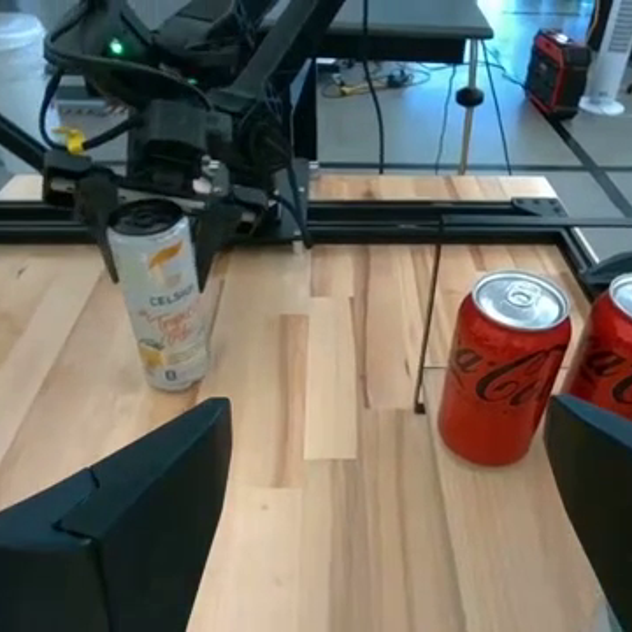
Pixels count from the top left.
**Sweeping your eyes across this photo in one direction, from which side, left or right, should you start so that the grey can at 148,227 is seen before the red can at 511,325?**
left

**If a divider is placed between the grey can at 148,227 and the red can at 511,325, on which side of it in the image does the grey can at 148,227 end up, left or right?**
left

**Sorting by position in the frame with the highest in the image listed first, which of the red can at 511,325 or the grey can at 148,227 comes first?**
the grey can

